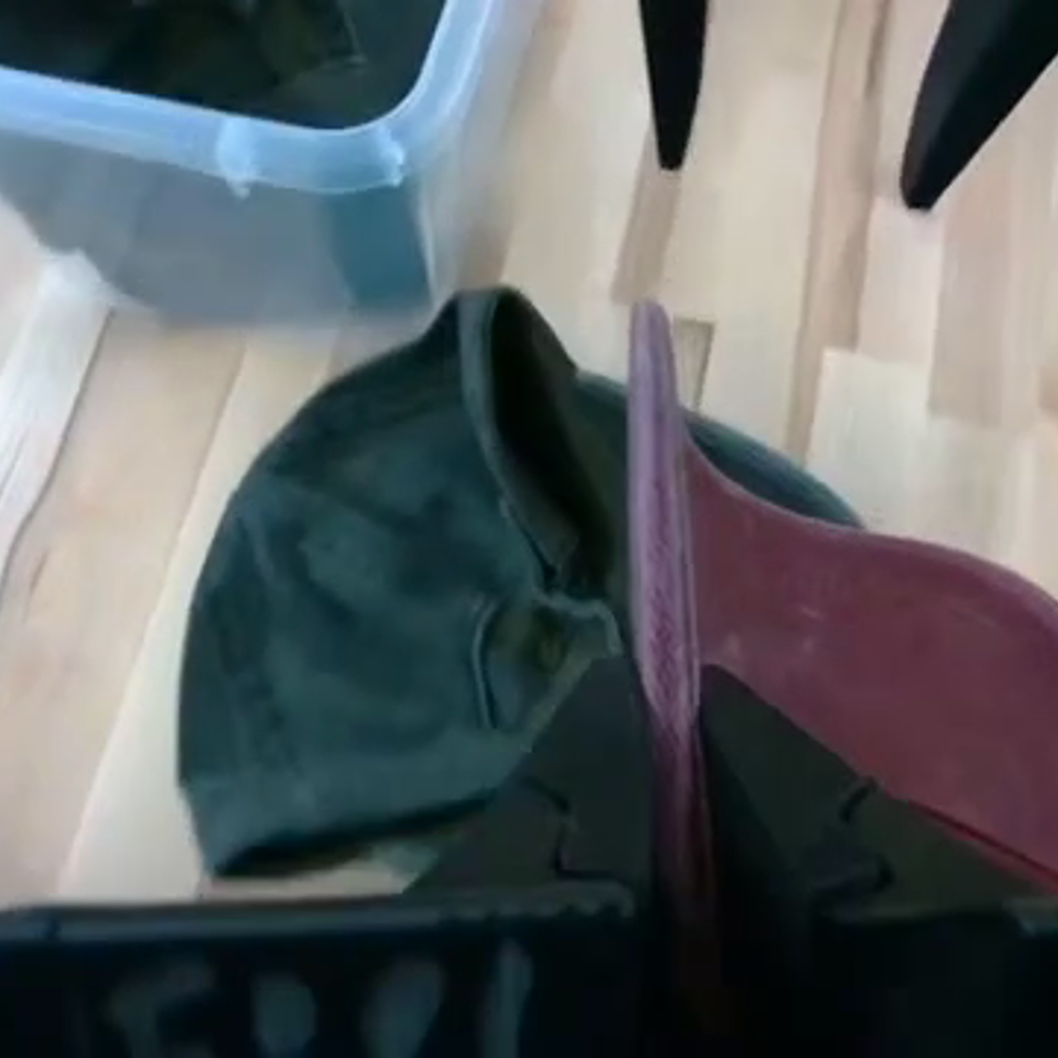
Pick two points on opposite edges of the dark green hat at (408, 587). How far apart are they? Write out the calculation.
Actual size ~ 17.8 cm
Edges: (195, 822), (598, 379)
Size in the image = sqrt((598 - 195)**2 + (822 - 379)**2) = 599 px
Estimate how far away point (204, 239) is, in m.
0.304
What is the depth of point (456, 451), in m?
0.349
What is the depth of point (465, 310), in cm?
31.4
